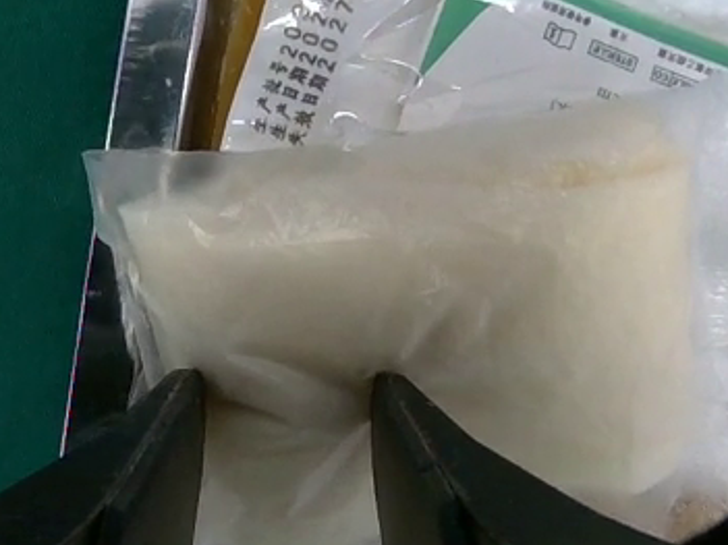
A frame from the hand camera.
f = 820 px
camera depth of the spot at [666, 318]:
0.149 m
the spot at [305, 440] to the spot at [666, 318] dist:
0.068 m
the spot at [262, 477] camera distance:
0.149 m
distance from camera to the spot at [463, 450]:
0.103 m
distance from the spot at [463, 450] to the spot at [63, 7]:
0.105 m
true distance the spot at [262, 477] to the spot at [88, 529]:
0.078 m
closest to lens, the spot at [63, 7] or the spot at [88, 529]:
the spot at [88, 529]
